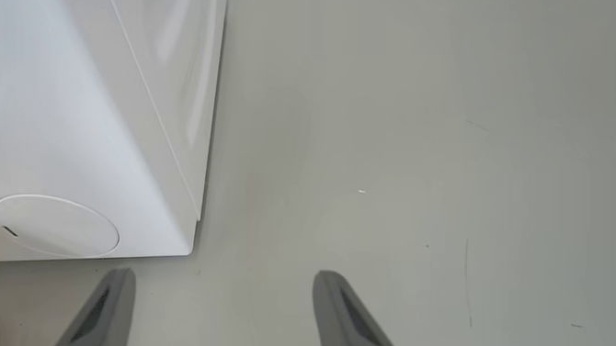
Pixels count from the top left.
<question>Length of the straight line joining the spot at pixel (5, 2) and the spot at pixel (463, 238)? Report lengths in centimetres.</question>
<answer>~37.0 centimetres</answer>
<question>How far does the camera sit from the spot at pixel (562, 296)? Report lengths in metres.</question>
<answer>I'd say 0.374 metres.</answer>
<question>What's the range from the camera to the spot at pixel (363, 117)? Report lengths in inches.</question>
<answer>Its depth is about 19.7 inches.</answer>
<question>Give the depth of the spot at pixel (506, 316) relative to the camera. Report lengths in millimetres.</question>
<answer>366 millimetres from the camera.</answer>
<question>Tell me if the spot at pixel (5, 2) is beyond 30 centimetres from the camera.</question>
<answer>nope</answer>
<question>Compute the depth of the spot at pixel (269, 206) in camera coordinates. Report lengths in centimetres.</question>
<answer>I'd say 43.6 centimetres.</answer>
